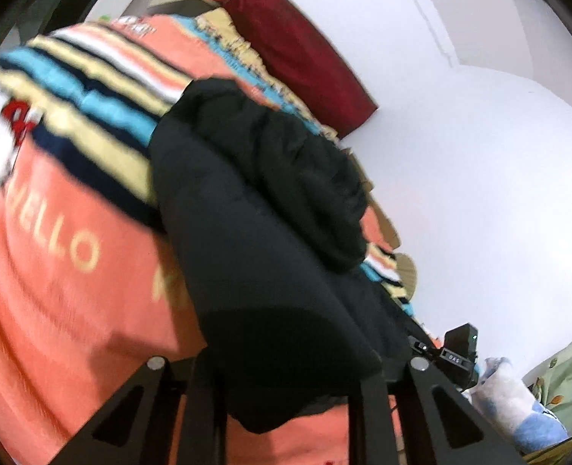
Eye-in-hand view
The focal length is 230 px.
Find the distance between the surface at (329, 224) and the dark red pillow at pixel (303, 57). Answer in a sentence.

It's about 157.5 centimeters.

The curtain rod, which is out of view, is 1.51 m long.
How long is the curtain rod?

The curtain rod is 1.51 m long.

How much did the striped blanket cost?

The photo can't show that.

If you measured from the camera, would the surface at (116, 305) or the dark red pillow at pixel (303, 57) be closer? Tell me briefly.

Should be the surface at (116, 305).

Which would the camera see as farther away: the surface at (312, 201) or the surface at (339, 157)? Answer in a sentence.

The surface at (339, 157) is deeper.

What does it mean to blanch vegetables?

Boil briefly, then cool in ice water

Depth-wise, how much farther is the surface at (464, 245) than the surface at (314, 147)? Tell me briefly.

Around 50.7 centimeters deeper.

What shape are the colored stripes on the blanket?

Long, straight bands

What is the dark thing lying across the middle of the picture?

A piece of black clothing

